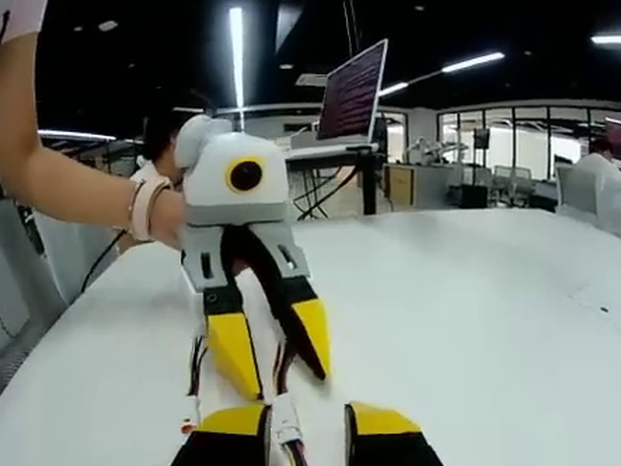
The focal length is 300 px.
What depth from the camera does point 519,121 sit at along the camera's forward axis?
448.5cm

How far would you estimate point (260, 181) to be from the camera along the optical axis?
20.8 cm

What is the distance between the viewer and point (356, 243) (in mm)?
456

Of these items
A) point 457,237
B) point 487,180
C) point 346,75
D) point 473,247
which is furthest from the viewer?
point 487,180

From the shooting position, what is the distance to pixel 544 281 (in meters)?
0.287

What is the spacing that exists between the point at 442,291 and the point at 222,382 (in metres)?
0.228

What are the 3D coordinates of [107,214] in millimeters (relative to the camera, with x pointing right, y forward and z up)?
(-206, 253, 27)

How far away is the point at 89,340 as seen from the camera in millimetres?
208

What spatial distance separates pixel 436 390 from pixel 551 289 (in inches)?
9.54

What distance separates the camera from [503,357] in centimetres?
17.0

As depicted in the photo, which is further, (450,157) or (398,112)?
(398,112)

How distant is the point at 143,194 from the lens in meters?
0.246

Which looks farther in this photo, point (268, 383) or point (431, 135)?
point (431, 135)

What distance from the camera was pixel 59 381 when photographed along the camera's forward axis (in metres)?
0.148

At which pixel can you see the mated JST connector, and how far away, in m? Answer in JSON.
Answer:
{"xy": [286, 421], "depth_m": 0.131}

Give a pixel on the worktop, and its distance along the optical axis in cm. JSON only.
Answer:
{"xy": [517, 329], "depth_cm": 20.1}

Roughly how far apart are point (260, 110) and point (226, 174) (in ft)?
19.823

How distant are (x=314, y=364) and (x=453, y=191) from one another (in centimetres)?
533.4

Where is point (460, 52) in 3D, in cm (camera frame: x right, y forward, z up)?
(228.2, 355.1, 288.1)
